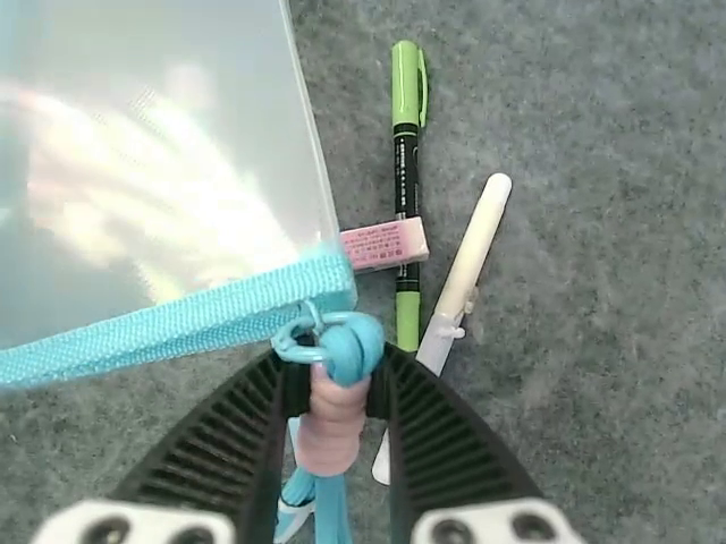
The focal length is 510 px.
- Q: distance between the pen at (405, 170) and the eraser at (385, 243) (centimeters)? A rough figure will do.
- about 4 cm
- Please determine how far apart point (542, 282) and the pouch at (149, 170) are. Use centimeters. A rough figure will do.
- about 18 cm
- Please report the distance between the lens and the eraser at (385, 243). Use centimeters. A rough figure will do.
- about 21 cm
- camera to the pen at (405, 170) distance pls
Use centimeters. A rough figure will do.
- about 22 cm
